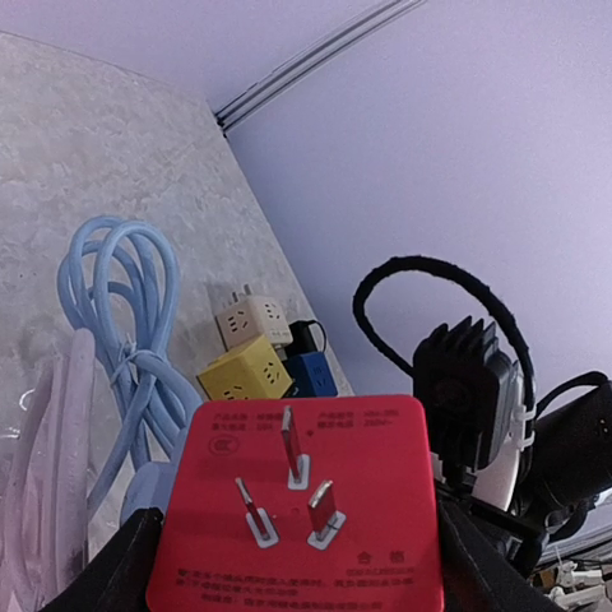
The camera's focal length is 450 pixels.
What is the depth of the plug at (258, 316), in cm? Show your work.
True span ≈ 7.4 cm
Edge pixels: (217, 318), (284, 315)
Span in the image = √((284 − 217)² + (318 − 315)²) = 67 px
Depth = focal length × true span ÷ span in the image = 450 × 7.4 ÷ 67 = 49.7 cm
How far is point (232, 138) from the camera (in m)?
0.83
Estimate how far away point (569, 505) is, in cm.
20.4
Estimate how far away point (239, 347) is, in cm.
43.8
